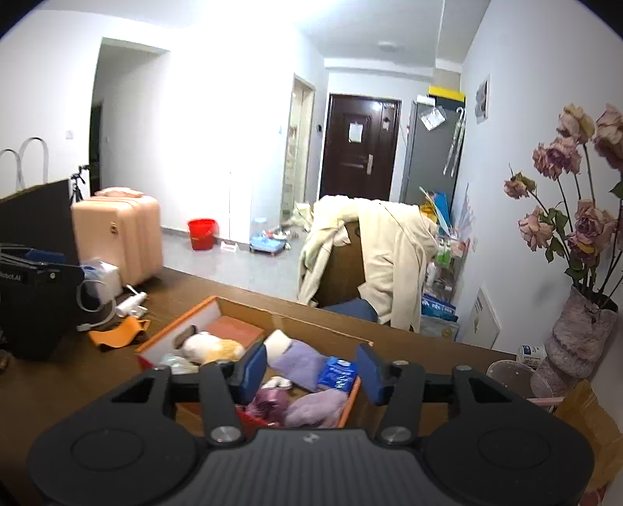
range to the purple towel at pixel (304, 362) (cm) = 47
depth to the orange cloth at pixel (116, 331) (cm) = 50
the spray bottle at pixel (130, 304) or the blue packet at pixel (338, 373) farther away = spray bottle
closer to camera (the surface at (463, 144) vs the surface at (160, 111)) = surface at (463, 144)
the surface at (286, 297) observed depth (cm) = 228
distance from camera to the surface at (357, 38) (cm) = 266
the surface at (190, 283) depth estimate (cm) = 76
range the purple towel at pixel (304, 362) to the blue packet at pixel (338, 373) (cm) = 6
